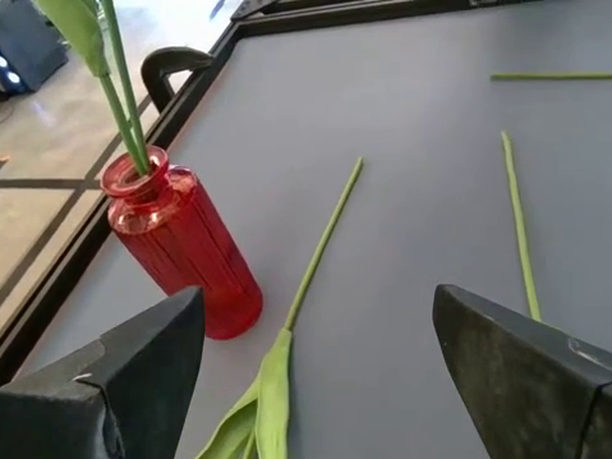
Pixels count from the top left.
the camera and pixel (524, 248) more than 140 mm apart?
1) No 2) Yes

2)

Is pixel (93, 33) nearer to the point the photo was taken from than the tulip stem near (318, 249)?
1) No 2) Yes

2)

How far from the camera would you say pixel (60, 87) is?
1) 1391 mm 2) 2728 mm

2)

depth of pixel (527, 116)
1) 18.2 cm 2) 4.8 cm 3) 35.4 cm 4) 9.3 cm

3)

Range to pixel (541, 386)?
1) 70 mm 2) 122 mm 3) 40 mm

1)

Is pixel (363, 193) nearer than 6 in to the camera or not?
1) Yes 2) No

2)

